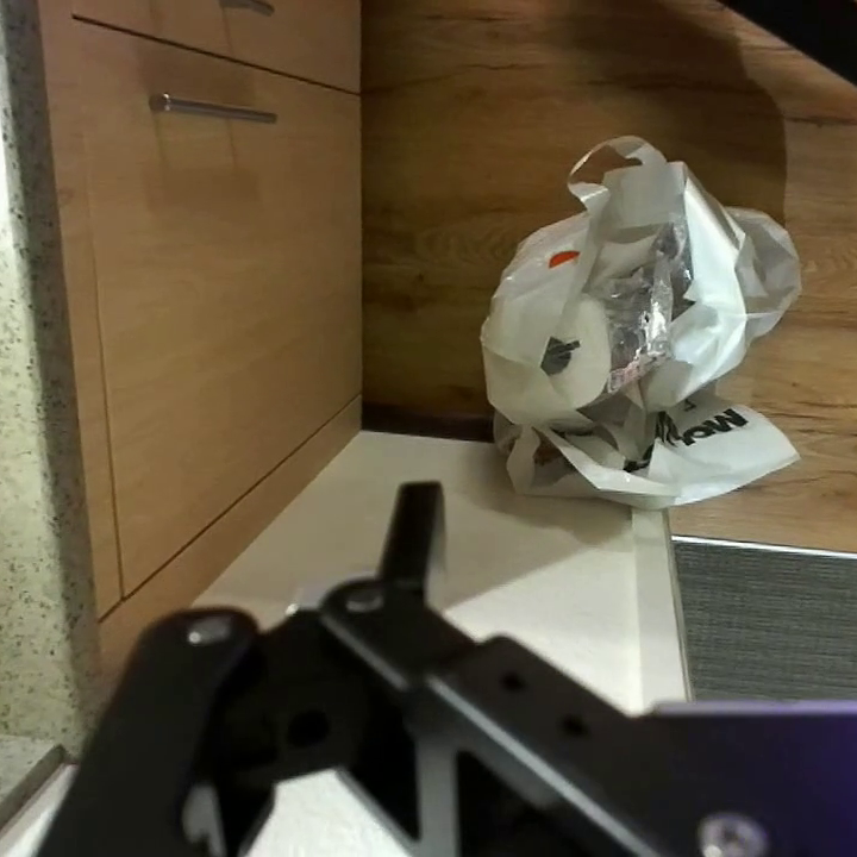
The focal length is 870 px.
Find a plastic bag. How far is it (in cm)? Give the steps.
Pixel: (651, 283)
Edge pixels: (487, 319), (773, 325)
Size in pixels = sqrt((773 - 487)^2 + (325 - 319)^2) = 286 px
Real size ≈ 37.6 cm
Distance from the camera = focal length * real size / size in pixels = 870 * 37.6 / 286 = 114.4 cm
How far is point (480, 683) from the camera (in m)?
0.092
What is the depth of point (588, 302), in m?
1.032
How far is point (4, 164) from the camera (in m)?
0.485
